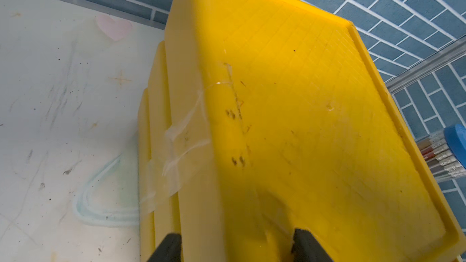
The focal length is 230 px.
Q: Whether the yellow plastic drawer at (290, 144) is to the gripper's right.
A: yes
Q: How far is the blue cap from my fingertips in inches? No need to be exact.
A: 15 inches
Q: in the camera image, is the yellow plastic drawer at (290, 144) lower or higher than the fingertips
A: higher
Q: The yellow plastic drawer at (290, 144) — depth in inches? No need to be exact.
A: 5 inches
